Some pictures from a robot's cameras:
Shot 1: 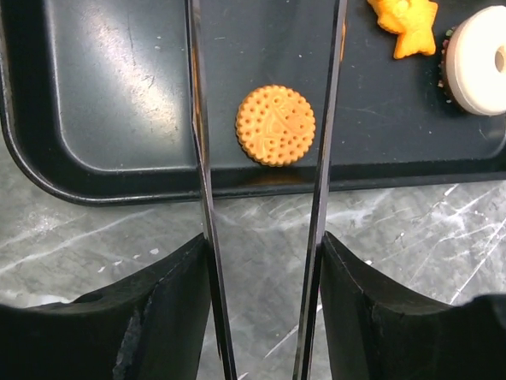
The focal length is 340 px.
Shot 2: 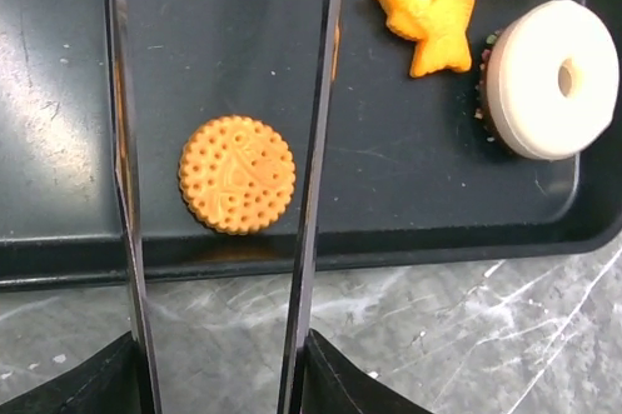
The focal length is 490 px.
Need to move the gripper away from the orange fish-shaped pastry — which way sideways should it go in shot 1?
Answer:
Left.
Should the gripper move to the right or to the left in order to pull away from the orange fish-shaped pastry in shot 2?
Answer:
Left.
